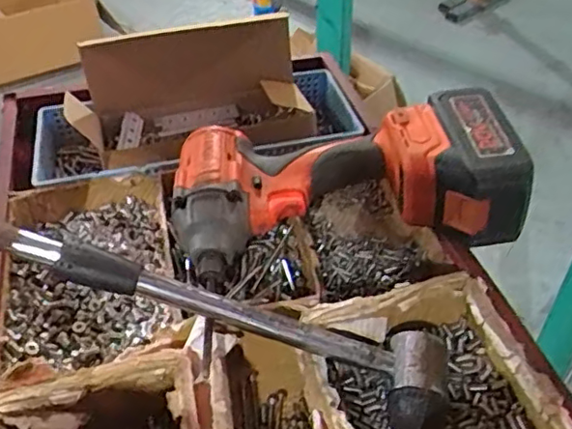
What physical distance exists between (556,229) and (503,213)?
1.185 meters

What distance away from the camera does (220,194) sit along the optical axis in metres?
0.430

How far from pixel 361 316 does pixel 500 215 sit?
4.62 inches

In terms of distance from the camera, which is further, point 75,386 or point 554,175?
point 554,175

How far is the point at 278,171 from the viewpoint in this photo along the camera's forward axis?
1.519 ft

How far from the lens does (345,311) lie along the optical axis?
1.323ft

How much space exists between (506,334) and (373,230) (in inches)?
7.17

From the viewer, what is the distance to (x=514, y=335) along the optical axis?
385 mm

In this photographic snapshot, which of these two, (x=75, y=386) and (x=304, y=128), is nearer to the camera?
(x=75, y=386)

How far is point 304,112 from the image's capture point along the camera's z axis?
58.0cm

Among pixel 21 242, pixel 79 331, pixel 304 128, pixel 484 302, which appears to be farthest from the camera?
pixel 304 128

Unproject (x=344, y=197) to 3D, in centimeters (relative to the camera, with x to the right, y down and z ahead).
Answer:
(5.6, -1.6, 57.8)

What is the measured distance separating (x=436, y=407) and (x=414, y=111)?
0.210m

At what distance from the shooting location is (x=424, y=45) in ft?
6.943

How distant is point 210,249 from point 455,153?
182mm

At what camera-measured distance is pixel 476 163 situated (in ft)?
1.349

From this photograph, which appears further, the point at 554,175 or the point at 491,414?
the point at 554,175

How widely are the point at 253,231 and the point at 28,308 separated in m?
0.185

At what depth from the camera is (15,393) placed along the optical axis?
36.1 centimetres

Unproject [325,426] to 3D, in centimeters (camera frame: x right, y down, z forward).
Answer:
(2.3, 12.4, 35.5)

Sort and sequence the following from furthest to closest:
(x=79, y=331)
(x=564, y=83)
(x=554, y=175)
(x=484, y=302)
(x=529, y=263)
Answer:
1. (x=564, y=83)
2. (x=554, y=175)
3. (x=529, y=263)
4. (x=79, y=331)
5. (x=484, y=302)

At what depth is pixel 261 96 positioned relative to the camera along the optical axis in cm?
62.9

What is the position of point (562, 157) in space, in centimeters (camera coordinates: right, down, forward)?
(72.9, -15.1, 160.0)
